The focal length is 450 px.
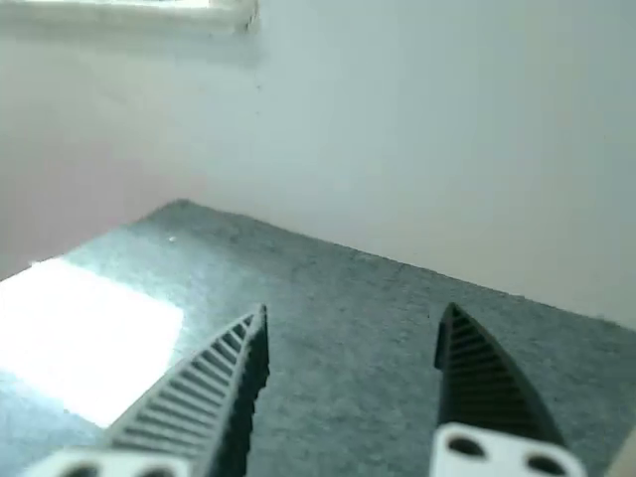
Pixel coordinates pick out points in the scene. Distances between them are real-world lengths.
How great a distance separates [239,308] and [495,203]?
30.2cm

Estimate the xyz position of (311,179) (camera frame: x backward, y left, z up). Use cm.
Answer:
(-61.4, 0.4, 8.2)

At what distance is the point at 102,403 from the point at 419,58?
0.443m

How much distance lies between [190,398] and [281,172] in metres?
0.561

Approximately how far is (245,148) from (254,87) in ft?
0.293

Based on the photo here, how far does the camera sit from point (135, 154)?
30.72 inches

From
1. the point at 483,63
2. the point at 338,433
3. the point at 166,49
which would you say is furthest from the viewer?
the point at 166,49

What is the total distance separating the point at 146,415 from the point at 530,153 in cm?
47.3

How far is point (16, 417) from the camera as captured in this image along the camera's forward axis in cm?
32.9

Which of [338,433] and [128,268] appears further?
[128,268]

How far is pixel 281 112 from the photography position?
0.596m

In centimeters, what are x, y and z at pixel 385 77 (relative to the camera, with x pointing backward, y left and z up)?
(-50.8, -8.0, 18.3)

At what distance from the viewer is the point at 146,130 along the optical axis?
74.1 centimetres

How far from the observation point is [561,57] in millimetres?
421

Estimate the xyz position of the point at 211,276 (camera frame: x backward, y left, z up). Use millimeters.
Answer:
(-494, 114, -42)

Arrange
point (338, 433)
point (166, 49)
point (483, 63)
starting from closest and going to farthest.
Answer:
point (338, 433), point (483, 63), point (166, 49)

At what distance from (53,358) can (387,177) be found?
398mm

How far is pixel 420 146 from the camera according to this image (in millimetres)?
521

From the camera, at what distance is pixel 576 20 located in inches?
15.87

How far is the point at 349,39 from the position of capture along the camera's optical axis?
0.510m

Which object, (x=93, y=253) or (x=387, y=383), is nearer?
(x=387, y=383)

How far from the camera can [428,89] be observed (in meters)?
0.491
